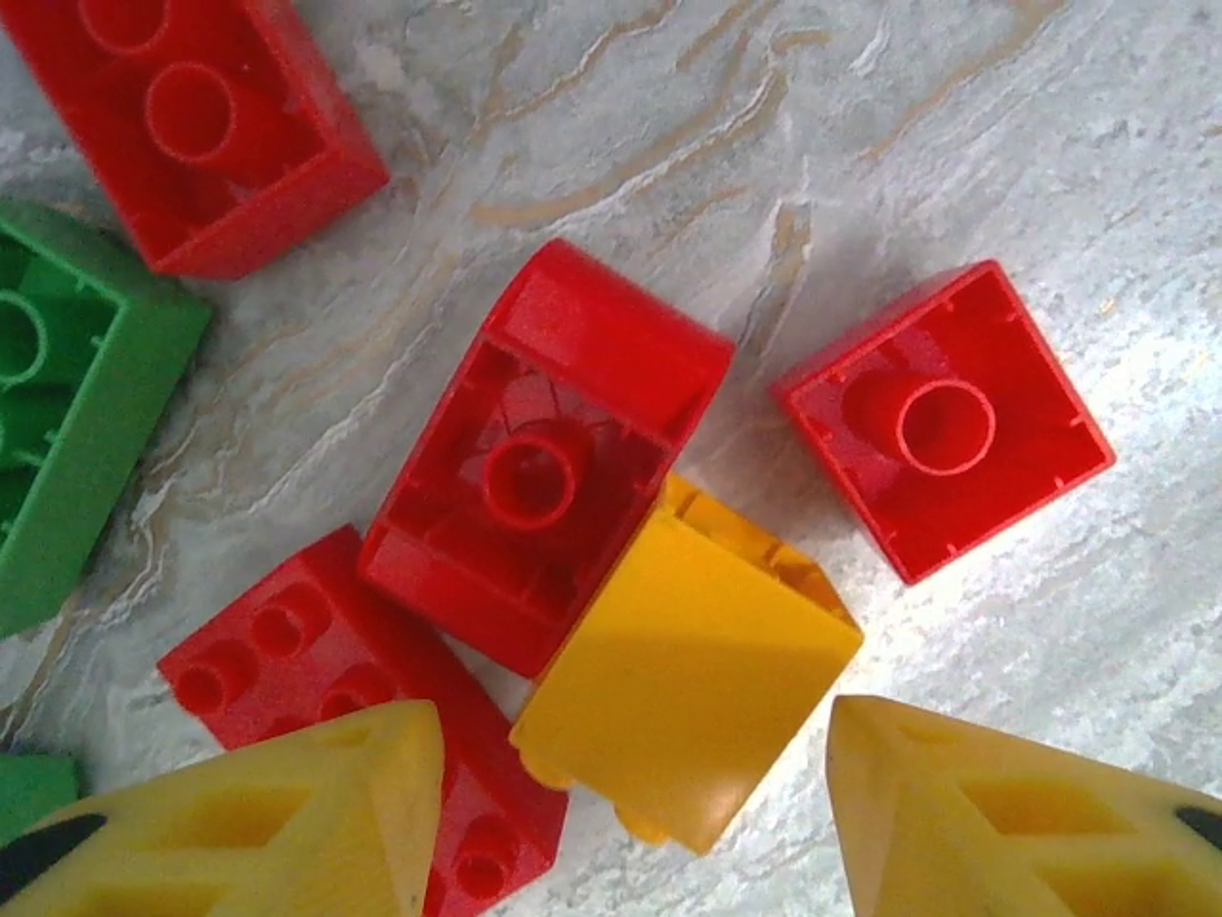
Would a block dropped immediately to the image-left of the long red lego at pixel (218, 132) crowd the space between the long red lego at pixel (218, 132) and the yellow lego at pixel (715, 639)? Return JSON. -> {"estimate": "no"}
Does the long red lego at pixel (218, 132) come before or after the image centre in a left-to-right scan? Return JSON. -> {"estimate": "before"}
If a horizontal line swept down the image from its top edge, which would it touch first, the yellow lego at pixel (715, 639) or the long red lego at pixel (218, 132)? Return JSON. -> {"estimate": "the long red lego"}
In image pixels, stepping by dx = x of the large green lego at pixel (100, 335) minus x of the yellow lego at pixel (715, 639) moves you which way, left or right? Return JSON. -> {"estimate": "left"}
